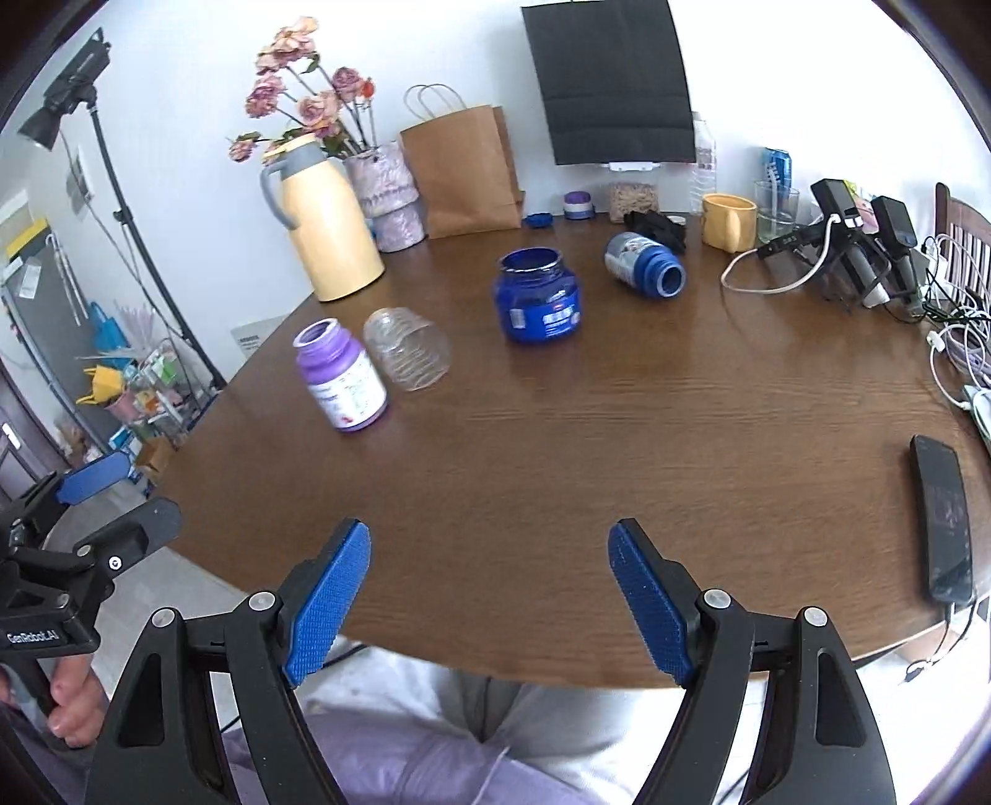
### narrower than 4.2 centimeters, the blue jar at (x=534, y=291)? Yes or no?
No.

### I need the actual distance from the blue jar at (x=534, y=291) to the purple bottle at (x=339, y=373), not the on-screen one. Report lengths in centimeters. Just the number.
19.2

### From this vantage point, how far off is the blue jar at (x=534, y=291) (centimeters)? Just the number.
34.3

